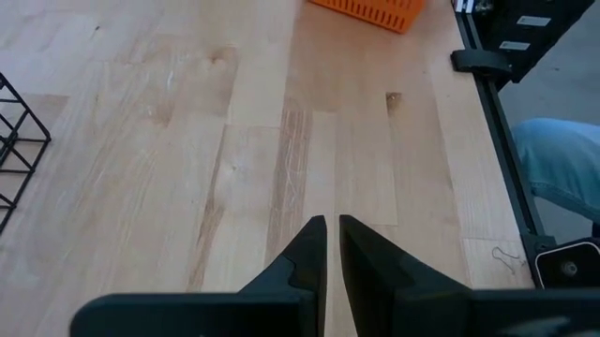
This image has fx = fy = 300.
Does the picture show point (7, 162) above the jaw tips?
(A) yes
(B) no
(A)
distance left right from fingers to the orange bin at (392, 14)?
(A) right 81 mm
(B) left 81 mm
(A)
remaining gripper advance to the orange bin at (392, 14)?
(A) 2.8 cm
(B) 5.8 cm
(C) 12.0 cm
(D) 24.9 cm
(D)
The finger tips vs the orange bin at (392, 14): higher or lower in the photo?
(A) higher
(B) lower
(B)
